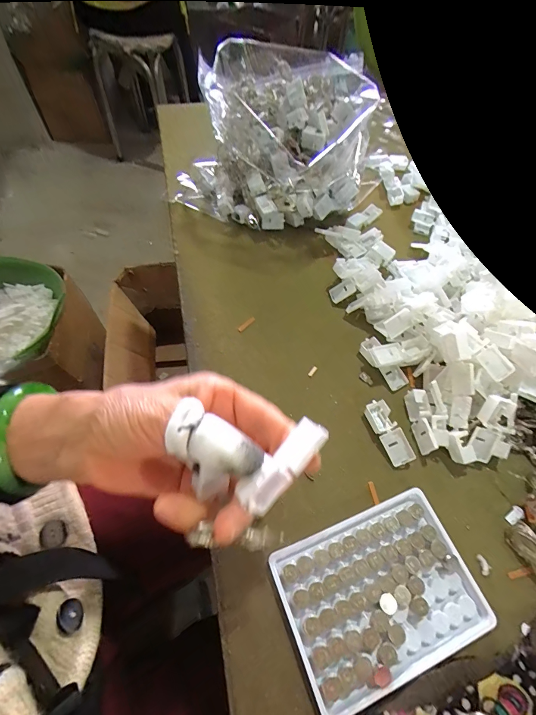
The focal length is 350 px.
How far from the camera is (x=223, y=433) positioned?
18.0 cm

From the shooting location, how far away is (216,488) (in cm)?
19.5

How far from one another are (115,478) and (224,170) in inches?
15.16

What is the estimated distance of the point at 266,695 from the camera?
0.21 m

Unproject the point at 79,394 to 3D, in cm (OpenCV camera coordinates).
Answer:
(-11.8, 2.3, 21.7)

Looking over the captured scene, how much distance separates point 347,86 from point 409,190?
15.1cm

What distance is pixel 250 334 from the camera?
35.4cm

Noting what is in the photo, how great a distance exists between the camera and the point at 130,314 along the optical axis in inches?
36.12

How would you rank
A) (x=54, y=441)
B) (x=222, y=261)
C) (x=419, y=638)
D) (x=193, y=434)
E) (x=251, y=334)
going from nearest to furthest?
1. (x=193, y=434)
2. (x=54, y=441)
3. (x=419, y=638)
4. (x=251, y=334)
5. (x=222, y=261)

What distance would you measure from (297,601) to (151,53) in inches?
73.50

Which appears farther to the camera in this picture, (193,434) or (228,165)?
(228,165)

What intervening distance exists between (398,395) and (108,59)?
193.9cm

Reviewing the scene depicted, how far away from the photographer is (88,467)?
0.648ft

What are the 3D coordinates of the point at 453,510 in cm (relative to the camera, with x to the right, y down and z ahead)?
(14.7, 12.0, 27.3)

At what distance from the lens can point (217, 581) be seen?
0.790 ft

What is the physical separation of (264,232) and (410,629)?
0.40 metres

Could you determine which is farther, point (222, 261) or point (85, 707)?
point (222, 261)

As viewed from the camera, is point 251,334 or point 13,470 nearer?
point 13,470

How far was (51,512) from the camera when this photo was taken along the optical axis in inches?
11.75

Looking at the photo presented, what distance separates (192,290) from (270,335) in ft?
0.32

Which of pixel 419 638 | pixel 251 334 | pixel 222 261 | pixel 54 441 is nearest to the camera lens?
pixel 54 441

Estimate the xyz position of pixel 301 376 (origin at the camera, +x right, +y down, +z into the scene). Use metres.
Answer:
(0.032, 0.018, 0.330)

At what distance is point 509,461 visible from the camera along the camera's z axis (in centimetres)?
29.5
